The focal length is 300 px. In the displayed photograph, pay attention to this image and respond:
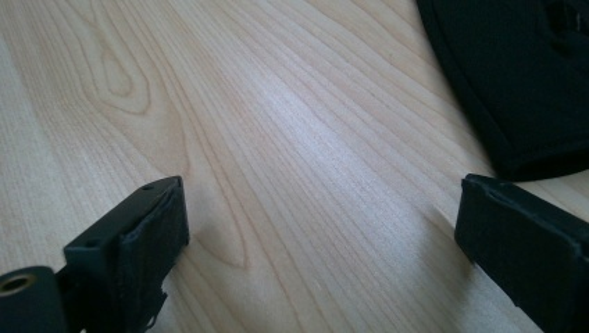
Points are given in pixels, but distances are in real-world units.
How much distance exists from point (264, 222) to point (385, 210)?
0.137 feet

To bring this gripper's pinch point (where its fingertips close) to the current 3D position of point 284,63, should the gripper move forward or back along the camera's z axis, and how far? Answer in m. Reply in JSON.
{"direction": "forward", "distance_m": 0.023}

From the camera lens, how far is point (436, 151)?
0.377ft

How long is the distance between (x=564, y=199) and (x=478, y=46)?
0.069m

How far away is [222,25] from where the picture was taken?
0.147 m

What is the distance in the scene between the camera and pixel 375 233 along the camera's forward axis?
100mm

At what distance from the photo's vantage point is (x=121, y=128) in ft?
0.390

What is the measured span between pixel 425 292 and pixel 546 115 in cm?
7.8

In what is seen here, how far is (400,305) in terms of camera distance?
0.091m

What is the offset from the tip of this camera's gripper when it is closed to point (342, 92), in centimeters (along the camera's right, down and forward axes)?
(1.2, -3.8, 1.6)

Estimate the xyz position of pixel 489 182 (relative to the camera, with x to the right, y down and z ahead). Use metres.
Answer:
(0.052, 0.004, 0.079)

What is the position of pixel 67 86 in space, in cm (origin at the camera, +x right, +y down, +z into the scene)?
(-9.7, -3.4, 12.9)

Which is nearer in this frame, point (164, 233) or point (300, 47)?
point (164, 233)

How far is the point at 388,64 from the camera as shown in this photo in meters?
0.135

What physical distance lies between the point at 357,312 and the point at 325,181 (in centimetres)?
4.4

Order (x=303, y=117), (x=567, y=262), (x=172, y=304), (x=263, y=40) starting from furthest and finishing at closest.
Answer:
1. (x=263, y=40)
2. (x=303, y=117)
3. (x=172, y=304)
4. (x=567, y=262)

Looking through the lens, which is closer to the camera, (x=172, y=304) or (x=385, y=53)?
(x=172, y=304)

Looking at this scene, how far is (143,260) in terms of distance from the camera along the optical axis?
0.206 ft

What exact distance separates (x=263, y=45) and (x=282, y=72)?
0.020 m

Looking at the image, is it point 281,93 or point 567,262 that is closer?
point 567,262

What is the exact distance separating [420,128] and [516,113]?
3.4cm

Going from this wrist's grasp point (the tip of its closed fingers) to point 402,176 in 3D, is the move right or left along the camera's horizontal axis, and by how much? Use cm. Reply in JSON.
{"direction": "right", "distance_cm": 3.1}

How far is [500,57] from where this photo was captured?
12.3 cm

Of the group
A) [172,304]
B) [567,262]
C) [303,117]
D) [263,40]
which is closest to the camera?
[567,262]

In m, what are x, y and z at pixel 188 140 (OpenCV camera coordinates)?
(-0.041, -0.010, 0.116)

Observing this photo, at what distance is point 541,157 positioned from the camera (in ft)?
0.338

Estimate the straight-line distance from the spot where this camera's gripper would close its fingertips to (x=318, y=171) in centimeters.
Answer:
0.5
